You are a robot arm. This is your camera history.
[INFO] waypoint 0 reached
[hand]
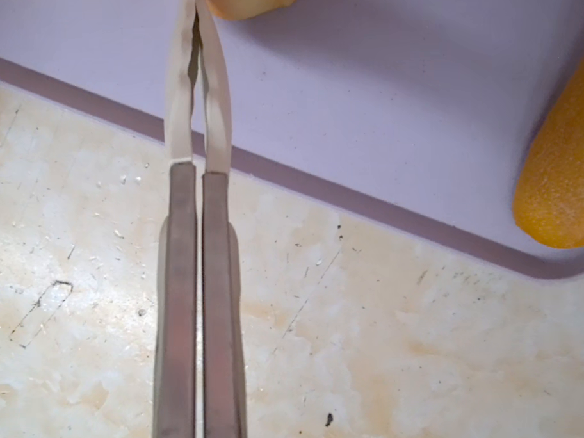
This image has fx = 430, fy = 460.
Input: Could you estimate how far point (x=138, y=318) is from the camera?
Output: 240mm
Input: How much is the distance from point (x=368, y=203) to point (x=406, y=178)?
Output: 21mm
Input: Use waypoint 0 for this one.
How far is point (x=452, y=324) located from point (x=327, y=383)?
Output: 74mm
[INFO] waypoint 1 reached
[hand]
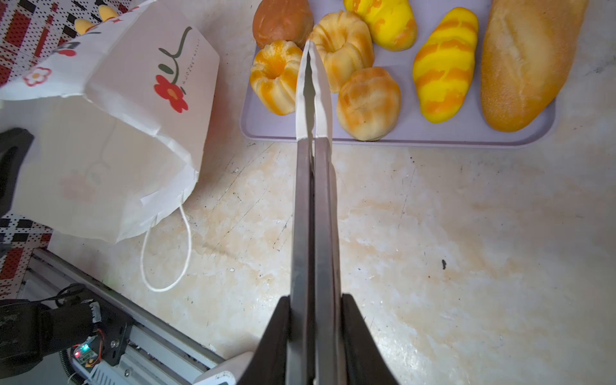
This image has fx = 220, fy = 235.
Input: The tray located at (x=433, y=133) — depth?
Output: 250mm
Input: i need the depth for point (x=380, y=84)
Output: 236mm
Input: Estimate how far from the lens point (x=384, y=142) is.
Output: 263mm
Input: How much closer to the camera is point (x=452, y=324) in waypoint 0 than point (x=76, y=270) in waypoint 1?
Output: 192mm
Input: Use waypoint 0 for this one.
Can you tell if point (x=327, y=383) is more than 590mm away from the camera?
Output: nope
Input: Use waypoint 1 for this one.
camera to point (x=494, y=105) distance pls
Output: 211mm
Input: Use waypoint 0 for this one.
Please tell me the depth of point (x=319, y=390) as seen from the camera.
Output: 260mm
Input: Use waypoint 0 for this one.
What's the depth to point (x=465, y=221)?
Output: 244mm
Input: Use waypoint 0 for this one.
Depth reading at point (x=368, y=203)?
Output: 232mm
